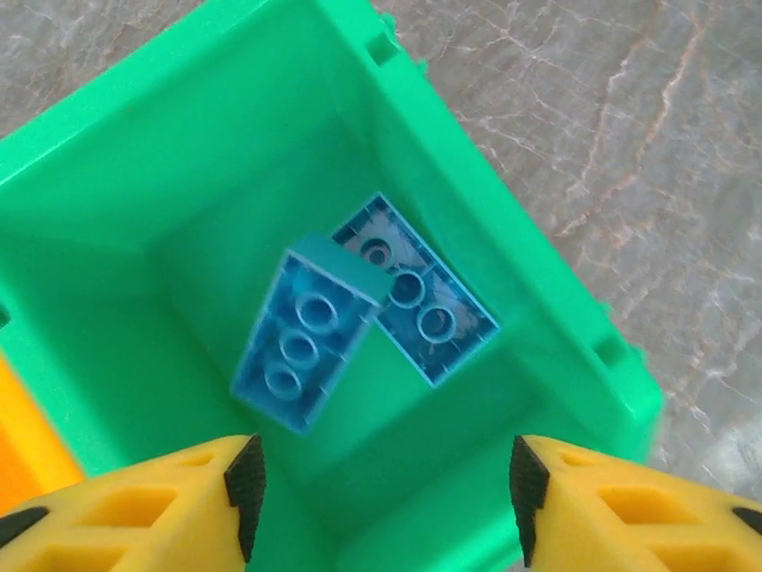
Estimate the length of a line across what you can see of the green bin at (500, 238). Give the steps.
Actual size ≈ 11.8 cm
Edges: (93, 475), (493, 173)
Apparent size = √((493 - 93)² + (475 - 173)²) = 501 px
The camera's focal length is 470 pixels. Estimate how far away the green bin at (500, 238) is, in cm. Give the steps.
Distance from the camera = focal length × actual size / apparent size = 470 × 11.8 / 501 = 11.1 cm
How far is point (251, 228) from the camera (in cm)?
18.6
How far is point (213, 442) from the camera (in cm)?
8.6
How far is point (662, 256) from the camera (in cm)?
18.6
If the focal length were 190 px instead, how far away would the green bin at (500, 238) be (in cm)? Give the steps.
Distance from the camera = focal length × actual size / apparent size = 190 × 11.8 / 501 = 4.5 cm
